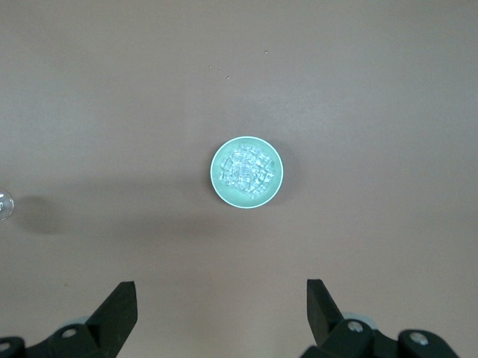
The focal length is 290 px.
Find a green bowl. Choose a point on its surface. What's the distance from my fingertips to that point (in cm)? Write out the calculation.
Where the fingertips would meet: at (221, 285), depth ≈ 16.4 cm
Green bowl: at (228, 193), depth ≈ 56.4 cm
Forward = object depth − fingertip depth = 56.4 − 16.4 = 40.0 cm
Right of the fingertips ≈ -1.4 cm
Down from the fingertips ≈ -3.4 cm
Total distance = √(forward² + right² + down²) = √(40.0² + (-1.4)² + (-3.4)²) = 40.2 cm
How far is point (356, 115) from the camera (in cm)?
57.0
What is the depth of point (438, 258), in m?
0.608
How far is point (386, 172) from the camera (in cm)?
58.5
